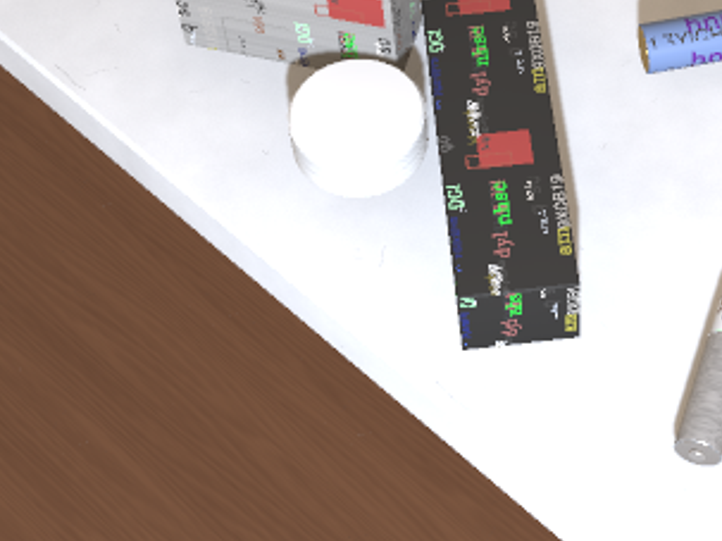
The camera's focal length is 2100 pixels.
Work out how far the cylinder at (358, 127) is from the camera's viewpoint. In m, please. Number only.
0.833
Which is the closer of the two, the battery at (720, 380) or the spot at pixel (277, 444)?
battery at (720, 380)
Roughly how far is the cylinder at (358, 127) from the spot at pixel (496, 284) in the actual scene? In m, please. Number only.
0.102
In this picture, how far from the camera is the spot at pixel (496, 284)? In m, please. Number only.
0.769
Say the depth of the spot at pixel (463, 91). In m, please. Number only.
0.817
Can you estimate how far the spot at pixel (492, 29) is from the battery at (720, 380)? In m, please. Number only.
0.172
